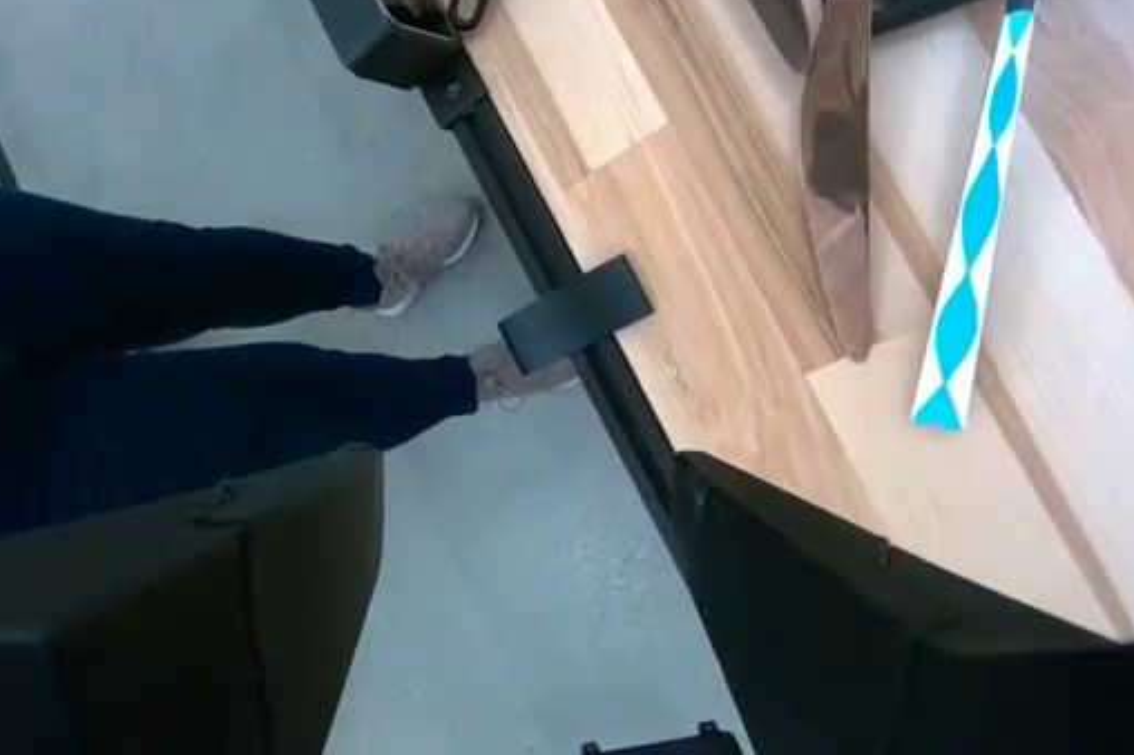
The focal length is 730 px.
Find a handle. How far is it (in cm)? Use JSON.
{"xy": [949, 351], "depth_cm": 21.9}
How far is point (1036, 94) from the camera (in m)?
0.21
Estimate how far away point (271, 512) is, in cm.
6.8
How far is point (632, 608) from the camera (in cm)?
118.7
